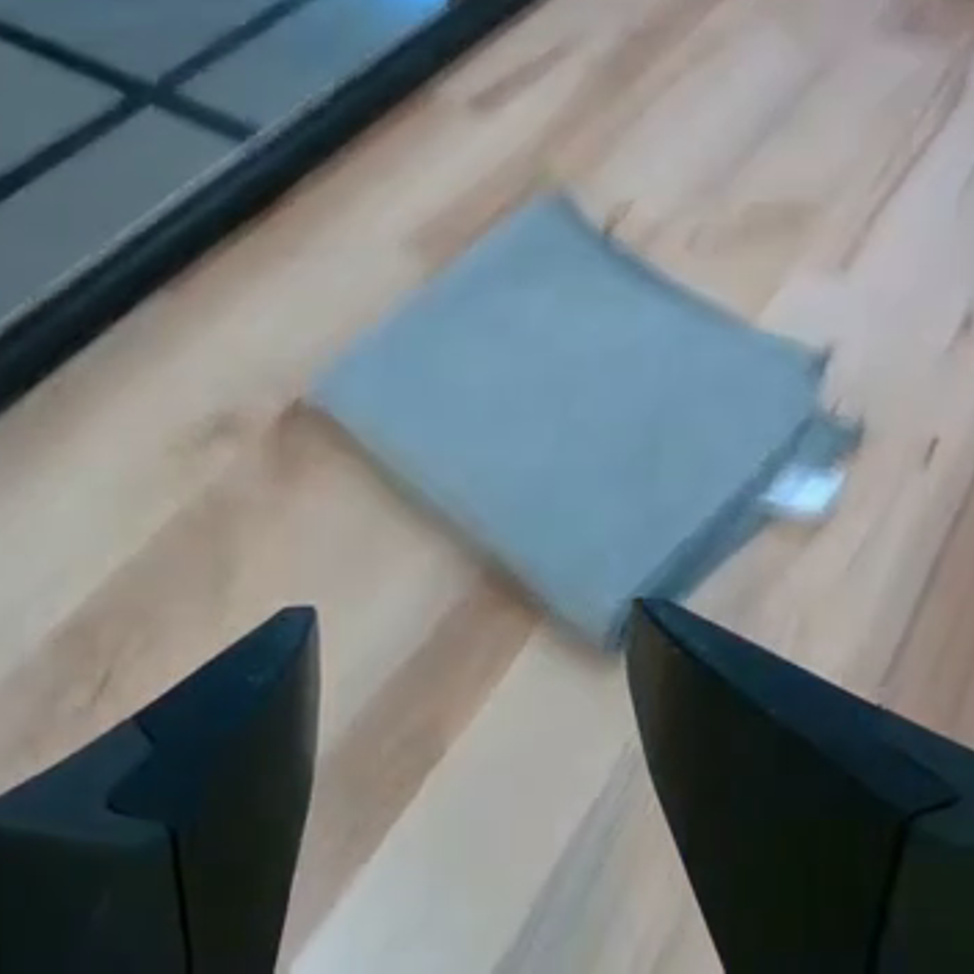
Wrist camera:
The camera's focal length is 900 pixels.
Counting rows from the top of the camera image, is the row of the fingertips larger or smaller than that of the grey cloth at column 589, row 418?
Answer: Larger
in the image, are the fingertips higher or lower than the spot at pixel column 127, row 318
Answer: Lower
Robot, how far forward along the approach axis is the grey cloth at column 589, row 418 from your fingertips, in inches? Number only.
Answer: 8.9
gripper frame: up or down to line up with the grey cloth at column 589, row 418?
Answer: down
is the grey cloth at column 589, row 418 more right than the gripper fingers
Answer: Yes
